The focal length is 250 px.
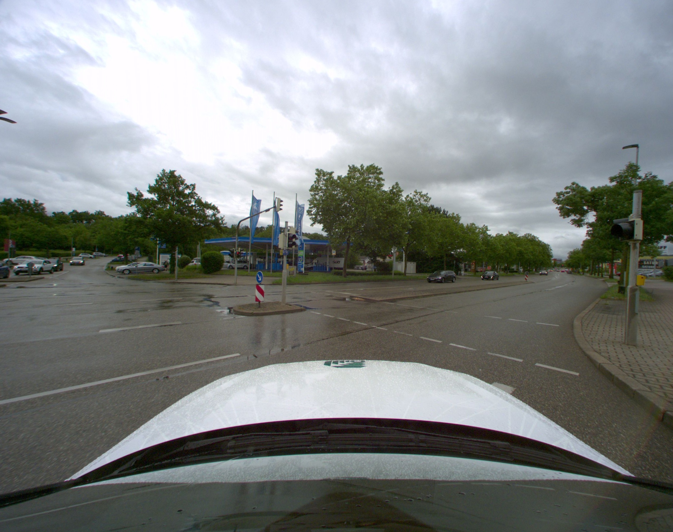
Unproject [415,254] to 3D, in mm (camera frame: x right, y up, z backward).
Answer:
(19037, 2528, -64950)

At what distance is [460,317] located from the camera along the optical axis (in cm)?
798

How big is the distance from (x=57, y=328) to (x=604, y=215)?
24.1 meters

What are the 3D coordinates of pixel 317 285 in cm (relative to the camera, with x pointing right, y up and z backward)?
(-198, -170, -2093)

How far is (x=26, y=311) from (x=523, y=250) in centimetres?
8975

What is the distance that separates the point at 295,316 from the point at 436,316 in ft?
14.7

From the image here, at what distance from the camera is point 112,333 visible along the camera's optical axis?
17.5ft

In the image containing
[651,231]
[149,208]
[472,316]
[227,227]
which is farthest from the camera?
[227,227]

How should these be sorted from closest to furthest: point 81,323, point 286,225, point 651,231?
point 81,323 → point 286,225 → point 651,231

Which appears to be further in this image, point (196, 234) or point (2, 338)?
point (196, 234)

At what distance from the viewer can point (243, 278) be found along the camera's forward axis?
83.8 feet

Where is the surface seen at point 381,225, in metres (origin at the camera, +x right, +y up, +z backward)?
(3.82, 3.62, -23.77)

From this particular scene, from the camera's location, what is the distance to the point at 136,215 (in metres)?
23.3

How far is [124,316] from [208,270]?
2706cm

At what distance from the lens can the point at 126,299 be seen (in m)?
10.5

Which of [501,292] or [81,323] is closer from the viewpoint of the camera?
[81,323]

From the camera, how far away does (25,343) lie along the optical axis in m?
4.63

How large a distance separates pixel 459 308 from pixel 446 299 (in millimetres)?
2840

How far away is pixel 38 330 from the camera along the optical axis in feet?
17.9

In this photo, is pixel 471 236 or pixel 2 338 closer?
pixel 2 338

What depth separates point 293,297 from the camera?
12.3 m

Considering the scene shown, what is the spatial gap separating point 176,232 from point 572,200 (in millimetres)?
36497

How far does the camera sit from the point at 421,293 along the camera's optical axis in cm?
1473
